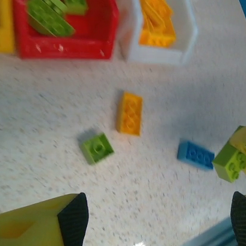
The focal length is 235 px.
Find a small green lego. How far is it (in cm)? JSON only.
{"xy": [97, 148], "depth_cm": 30.6}
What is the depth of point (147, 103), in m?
0.393
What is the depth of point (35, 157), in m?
0.280
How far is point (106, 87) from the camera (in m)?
0.359
